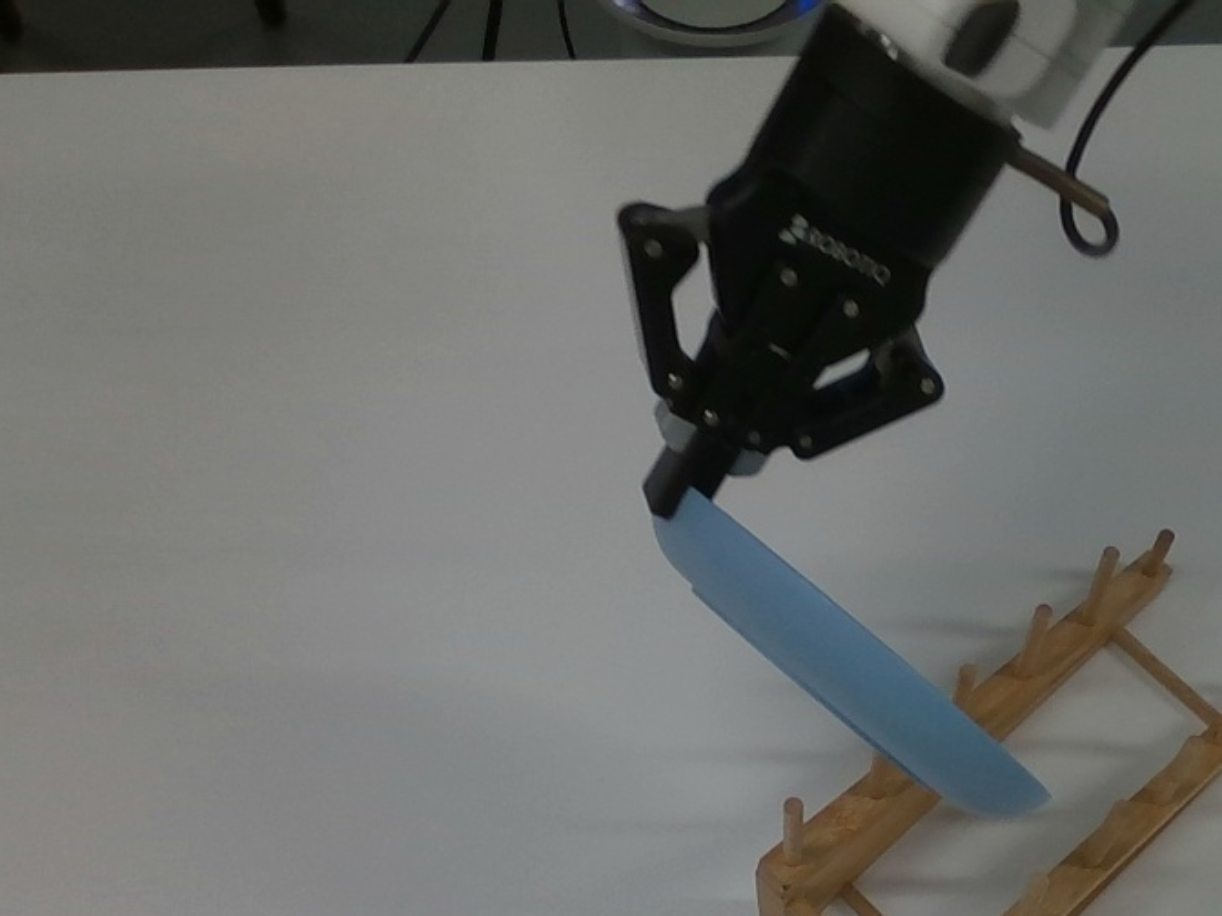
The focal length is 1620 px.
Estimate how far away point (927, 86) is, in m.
0.545
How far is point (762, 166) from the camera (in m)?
0.513
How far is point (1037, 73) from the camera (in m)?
0.486
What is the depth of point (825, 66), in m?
0.497
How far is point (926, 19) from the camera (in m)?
0.431
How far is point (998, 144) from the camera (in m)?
0.506
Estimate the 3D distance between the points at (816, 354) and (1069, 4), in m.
0.138
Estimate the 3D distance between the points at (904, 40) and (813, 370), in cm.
11.1
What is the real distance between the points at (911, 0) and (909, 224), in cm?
8.7
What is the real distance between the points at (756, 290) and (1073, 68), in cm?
12.0
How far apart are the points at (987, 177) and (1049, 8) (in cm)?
6.1
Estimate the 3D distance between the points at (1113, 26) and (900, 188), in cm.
8.1
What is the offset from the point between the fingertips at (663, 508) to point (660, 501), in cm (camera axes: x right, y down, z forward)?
0.0, -0.2, -1.2
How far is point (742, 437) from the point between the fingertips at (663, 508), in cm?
4.3
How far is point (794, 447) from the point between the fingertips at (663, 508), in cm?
5.4
